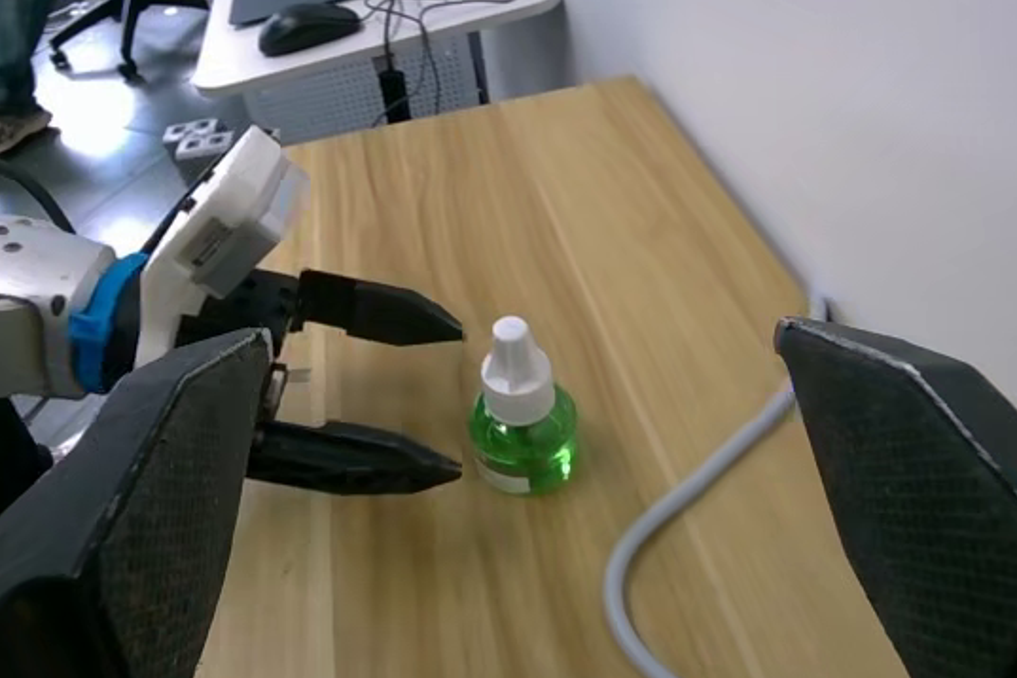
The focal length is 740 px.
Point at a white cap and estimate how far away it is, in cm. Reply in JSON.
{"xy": [519, 379], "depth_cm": 27.1}
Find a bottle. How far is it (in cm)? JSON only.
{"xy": [523, 421], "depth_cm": 28.0}
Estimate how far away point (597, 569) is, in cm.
27.4
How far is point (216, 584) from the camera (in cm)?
8.2
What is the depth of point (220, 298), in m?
0.256
